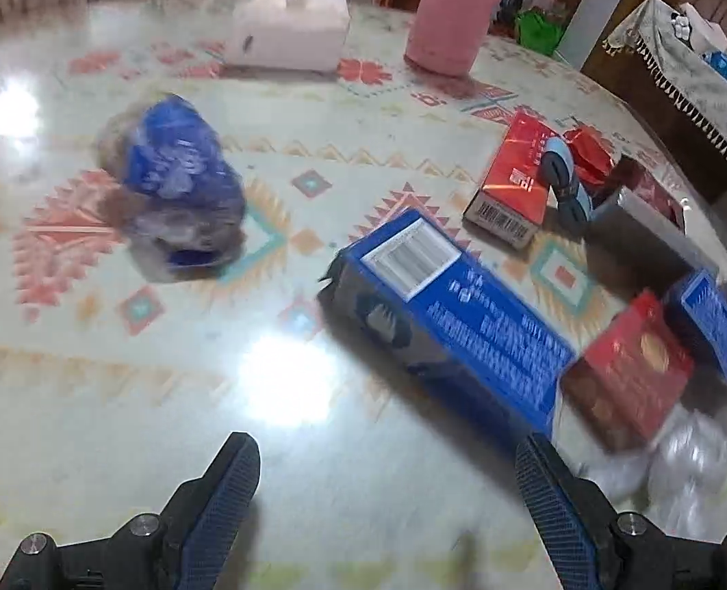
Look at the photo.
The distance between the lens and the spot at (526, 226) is 22 cm.
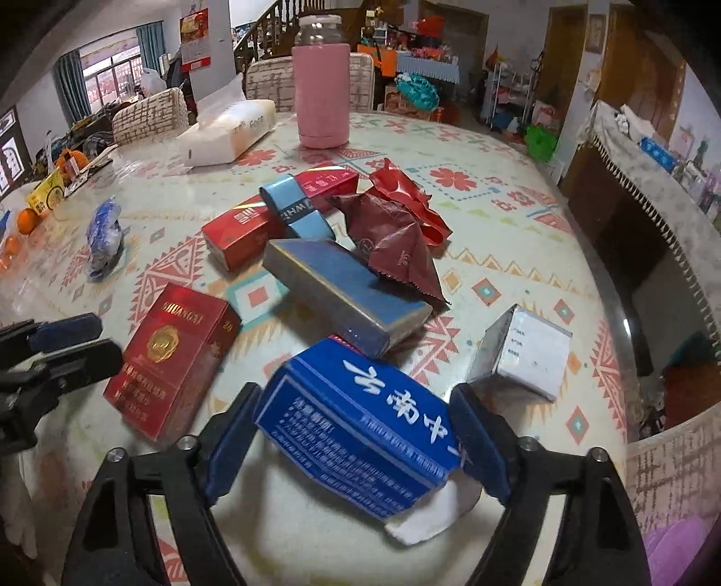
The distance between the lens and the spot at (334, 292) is 13 cm.
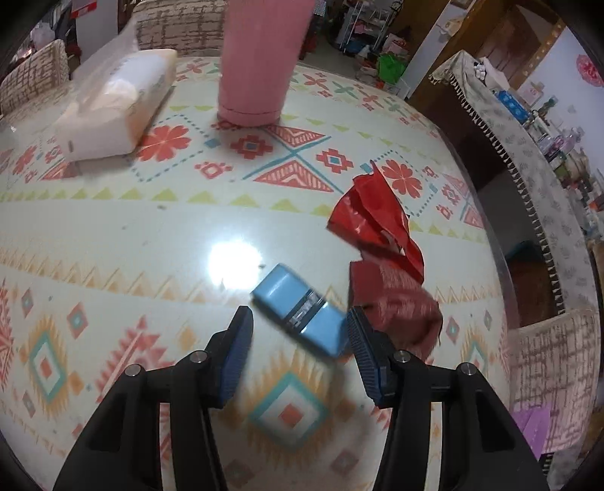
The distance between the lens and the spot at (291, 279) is 13 cm.
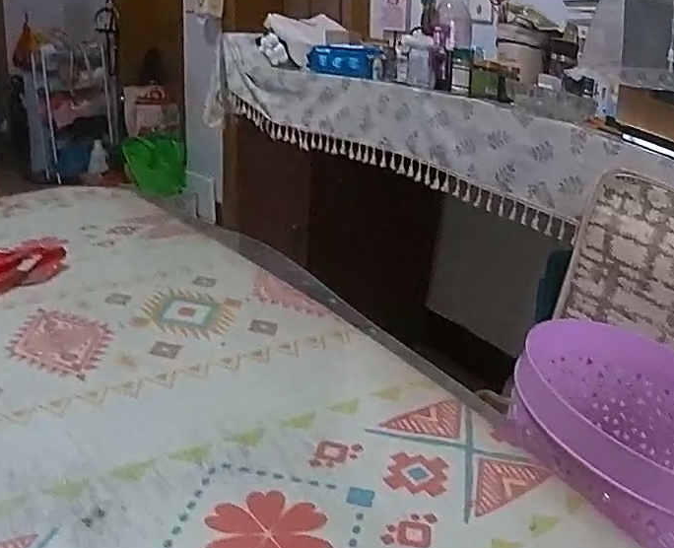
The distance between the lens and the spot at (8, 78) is 417 cm.
